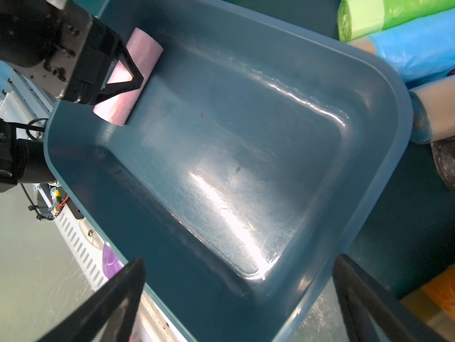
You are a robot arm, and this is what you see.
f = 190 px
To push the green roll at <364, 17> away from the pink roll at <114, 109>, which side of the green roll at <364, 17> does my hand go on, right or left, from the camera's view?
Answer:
Left.
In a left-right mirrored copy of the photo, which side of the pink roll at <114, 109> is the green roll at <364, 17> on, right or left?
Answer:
Left.
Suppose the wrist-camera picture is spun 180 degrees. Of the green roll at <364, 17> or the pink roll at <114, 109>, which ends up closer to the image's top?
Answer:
The pink roll.
